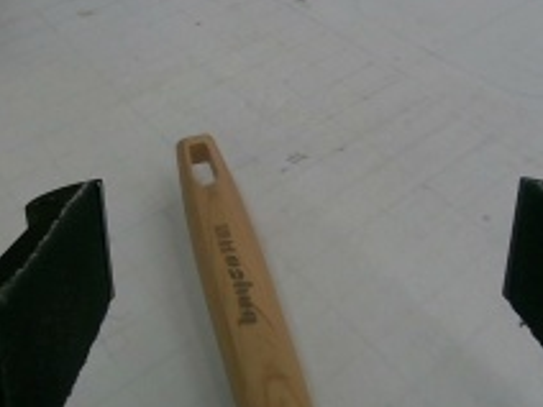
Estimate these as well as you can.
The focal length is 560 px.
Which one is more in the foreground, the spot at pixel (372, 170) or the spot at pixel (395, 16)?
spot at pixel (372, 170)
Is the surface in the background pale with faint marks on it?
Yes, it is.
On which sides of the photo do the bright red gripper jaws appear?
The jaws at the left and right edges are black, not red.
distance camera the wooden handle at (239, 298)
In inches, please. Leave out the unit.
7.0
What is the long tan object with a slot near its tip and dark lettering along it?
A wooden handle
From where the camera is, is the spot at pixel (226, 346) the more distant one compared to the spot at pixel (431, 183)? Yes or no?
No.
